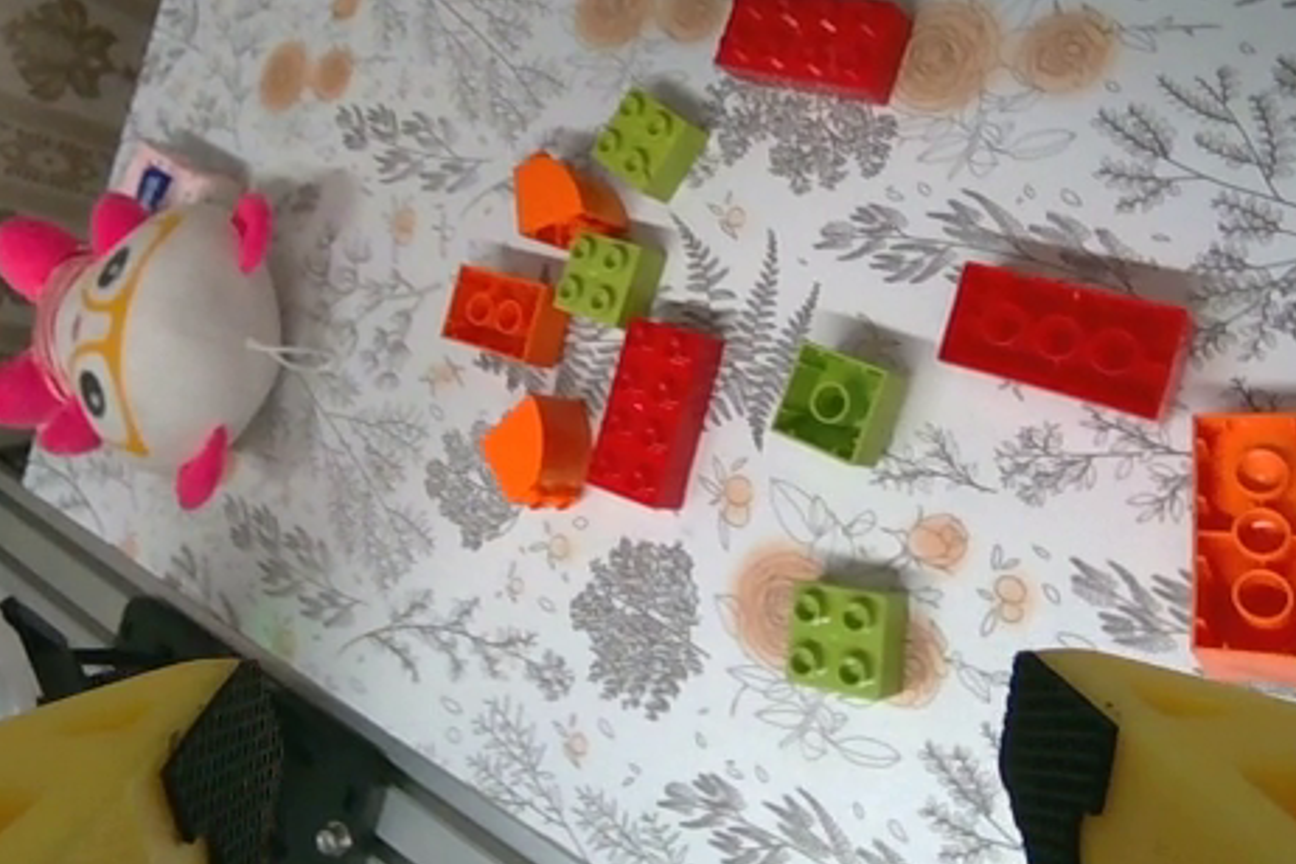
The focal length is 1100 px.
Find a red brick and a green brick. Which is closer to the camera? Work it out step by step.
Red brick: at (655, 408), depth ≈ 39.0 cm
Green brick: at (845, 640), depth ≈ 33.4 cm
Depths: 33.4 < 39.0
Closer: green brick
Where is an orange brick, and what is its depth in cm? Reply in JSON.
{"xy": [1269, 548], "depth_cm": 27.4}
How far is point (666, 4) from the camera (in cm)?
44.5
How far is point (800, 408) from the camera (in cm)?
36.2
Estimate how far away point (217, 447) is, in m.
0.488
